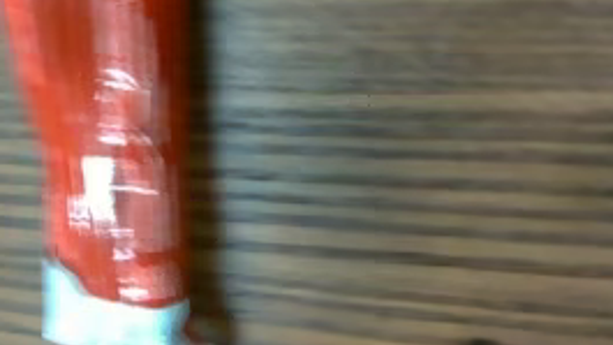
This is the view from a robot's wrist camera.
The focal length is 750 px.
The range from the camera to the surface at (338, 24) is 10.0 centimetres.
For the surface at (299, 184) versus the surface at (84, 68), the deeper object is the surface at (299, 184).
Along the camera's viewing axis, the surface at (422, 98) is 10.5 centimetres out.
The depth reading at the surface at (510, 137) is 10.6 centimetres.
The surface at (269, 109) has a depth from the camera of 11.1 centimetres.
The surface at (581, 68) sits 9.8 centimetres from the camera.
